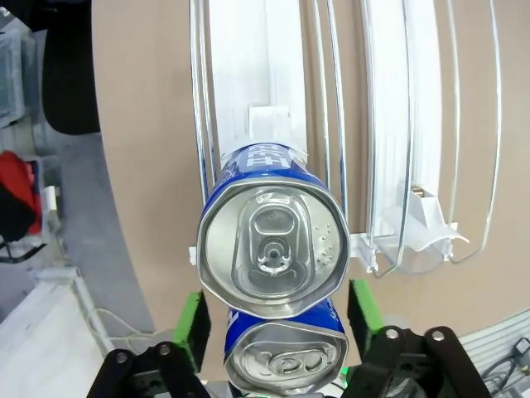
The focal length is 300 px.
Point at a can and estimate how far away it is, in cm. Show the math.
Position in the image: (273, 240)
Opposite edges: (206, 206), (347, 260)
Size in pixels = √((347 − 206)² + (260 − 206)²) = 151 px
Actual size ≈ 5.0 cm
Depth = focal length × actual size / size in pixels = 300 × 5.0 / 151 = 9.9 cm
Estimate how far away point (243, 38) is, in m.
0.189
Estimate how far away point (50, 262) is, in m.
1.242
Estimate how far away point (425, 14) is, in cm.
18.3
